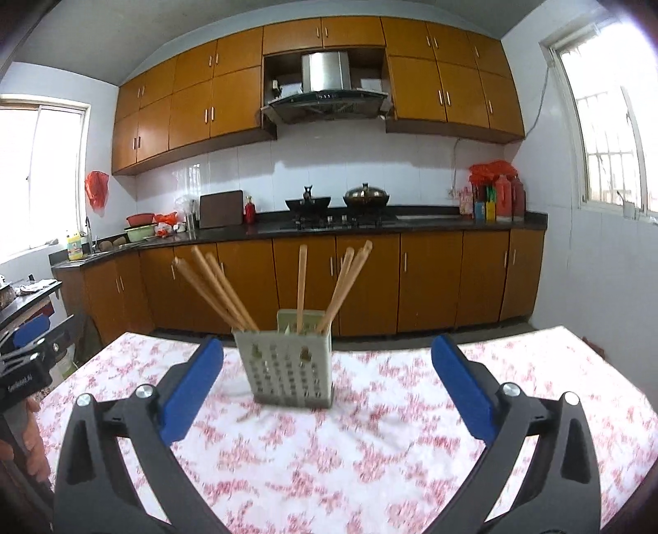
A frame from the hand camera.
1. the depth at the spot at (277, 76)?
65.4 inches
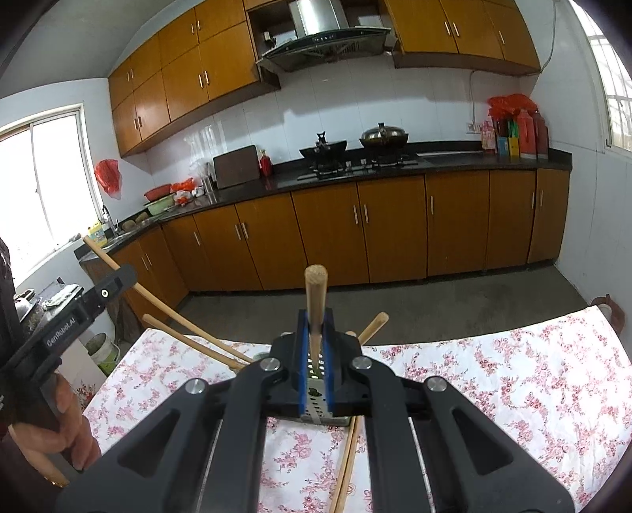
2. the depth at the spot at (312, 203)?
53.3 inches
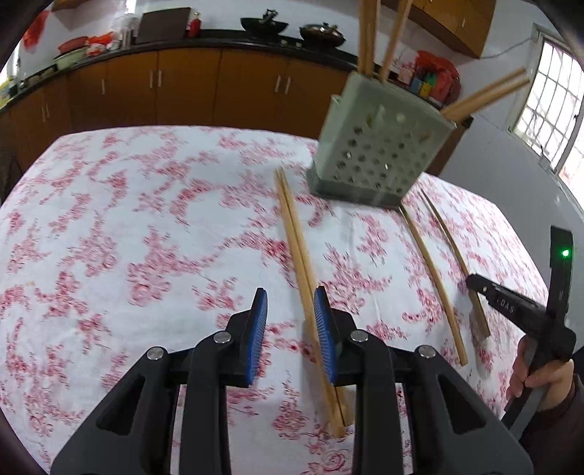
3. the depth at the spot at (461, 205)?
15.3 inches
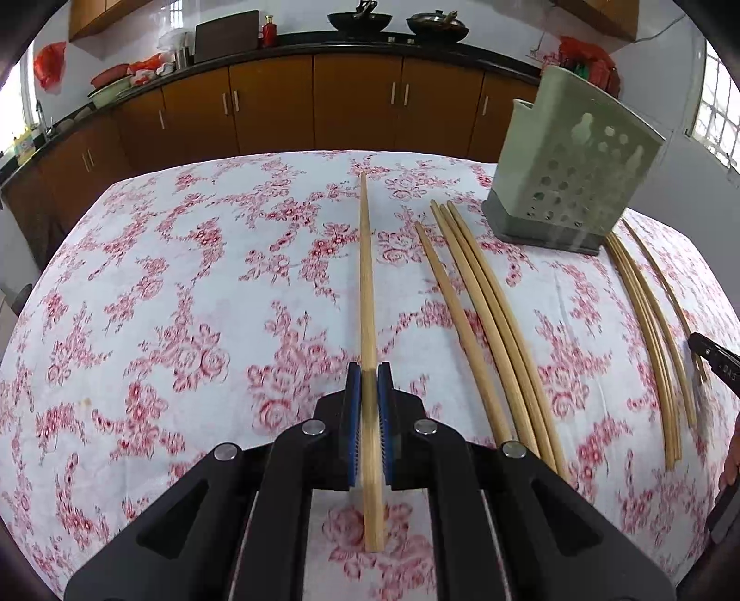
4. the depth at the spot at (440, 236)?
7.9 inches
